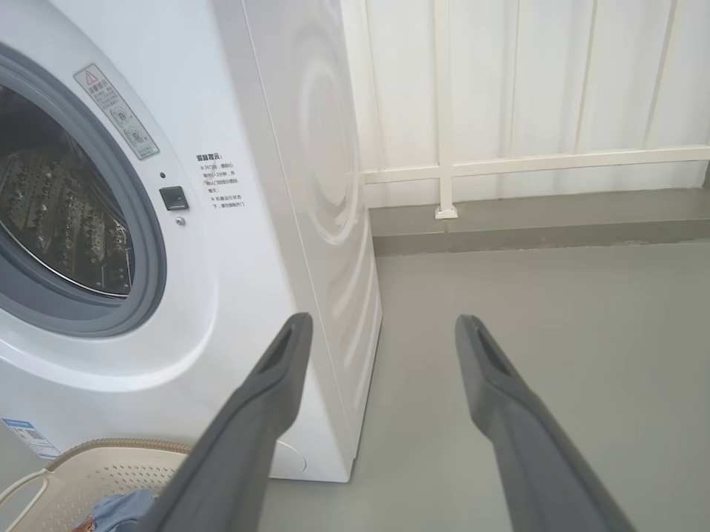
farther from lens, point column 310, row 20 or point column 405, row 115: point column 405, row 115
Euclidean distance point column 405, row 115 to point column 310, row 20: 0.655 m
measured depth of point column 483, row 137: 1.006 m
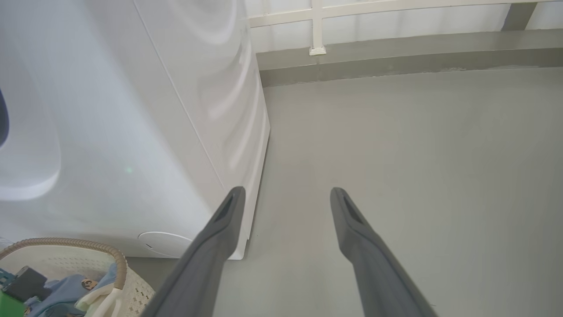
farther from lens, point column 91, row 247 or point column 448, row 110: point column 448, row 110
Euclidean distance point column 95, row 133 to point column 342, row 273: 0.378 m
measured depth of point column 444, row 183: 0.441 m
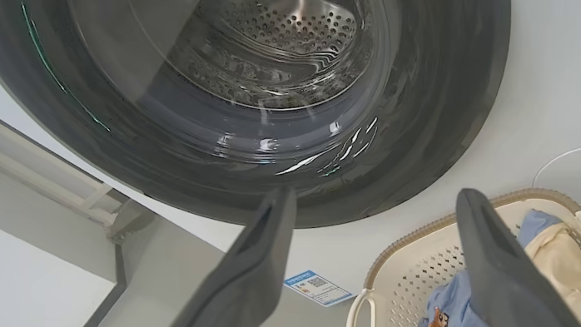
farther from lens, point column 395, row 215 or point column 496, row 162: point column 395, row 215
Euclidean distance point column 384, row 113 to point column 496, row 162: 0.159 m
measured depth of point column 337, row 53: 0.417 m
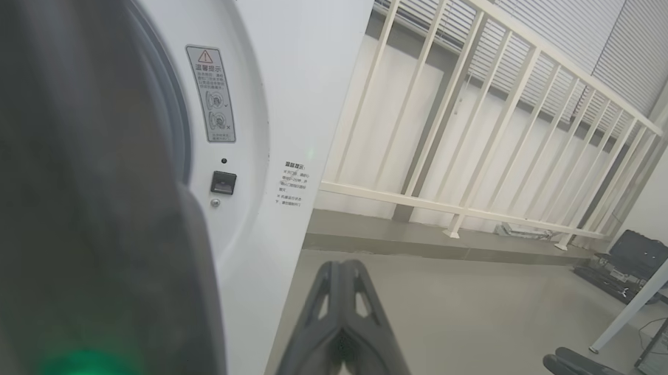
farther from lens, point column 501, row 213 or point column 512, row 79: point column 501, row 213
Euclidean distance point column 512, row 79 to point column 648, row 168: 1.169 m
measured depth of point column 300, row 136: 0.344 m
